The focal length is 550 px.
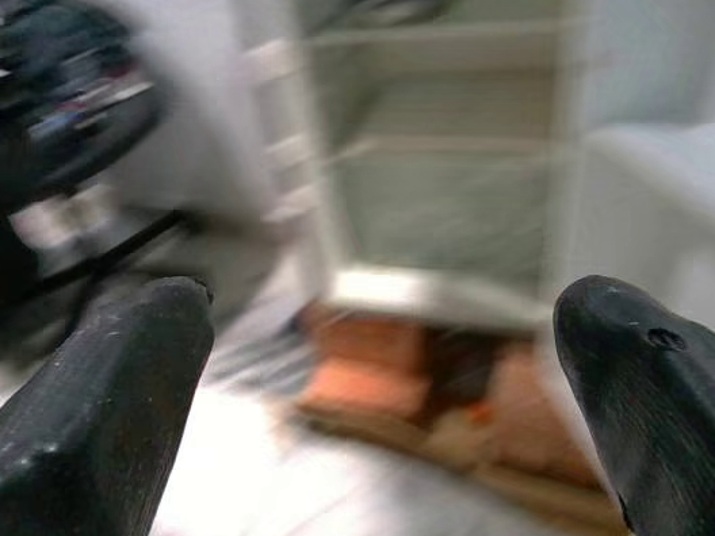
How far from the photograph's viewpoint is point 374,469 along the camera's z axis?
0.887 m

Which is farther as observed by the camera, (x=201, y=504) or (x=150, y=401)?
(x=201, y=504)

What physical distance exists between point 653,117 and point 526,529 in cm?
62.5

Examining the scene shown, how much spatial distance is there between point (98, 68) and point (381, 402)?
85.5 centimetres

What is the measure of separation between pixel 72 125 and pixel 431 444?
843 mm

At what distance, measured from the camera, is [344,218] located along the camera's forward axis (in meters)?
0.877

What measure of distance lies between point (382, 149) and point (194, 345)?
735 mm

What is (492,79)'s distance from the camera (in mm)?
902

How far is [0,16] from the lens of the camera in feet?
3.327

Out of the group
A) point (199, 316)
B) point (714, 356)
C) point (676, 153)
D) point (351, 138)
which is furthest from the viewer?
point (351, 138)

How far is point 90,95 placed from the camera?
3.508 feet

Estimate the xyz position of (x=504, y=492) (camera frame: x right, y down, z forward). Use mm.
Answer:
(221, 337, 814)

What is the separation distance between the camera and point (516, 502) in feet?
2.677

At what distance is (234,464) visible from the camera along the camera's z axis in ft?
3.049

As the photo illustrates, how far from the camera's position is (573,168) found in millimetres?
499

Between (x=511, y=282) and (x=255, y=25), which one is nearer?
(x=255, y=25)

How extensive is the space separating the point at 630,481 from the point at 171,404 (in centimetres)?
6.7

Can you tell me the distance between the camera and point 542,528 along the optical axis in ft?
2.633

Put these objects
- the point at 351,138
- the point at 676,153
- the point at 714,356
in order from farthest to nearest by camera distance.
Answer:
the point at 351,138 > the point at 676,153 > the point at 714,356

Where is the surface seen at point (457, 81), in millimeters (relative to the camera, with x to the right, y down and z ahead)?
(166, -309, 911)

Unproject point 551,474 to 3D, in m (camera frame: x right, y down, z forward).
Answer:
(0.286, 0.304, 0.799)

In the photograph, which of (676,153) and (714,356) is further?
(676,153)

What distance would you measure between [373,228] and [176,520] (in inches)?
22.36
